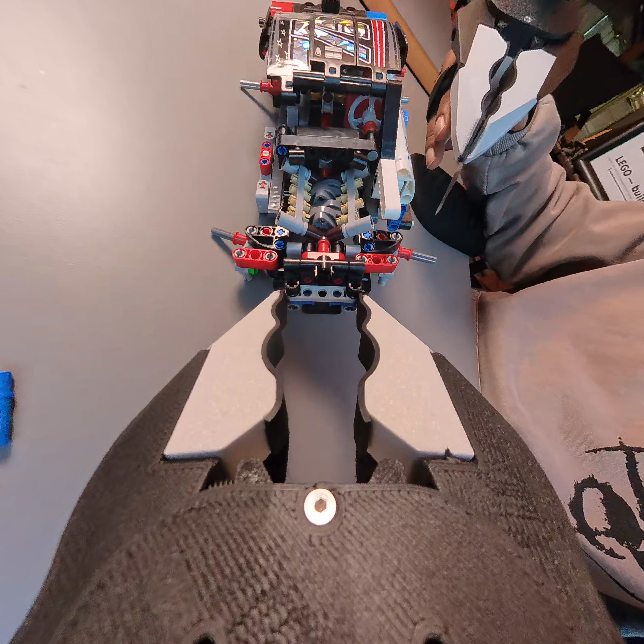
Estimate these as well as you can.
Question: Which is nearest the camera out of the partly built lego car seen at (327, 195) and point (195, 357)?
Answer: point (195, 357)

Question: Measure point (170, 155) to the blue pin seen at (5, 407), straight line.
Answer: 0.145 m

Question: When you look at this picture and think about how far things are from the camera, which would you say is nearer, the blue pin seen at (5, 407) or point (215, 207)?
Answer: the blue pin seen at (5, 407)

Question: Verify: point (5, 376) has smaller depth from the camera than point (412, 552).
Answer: no

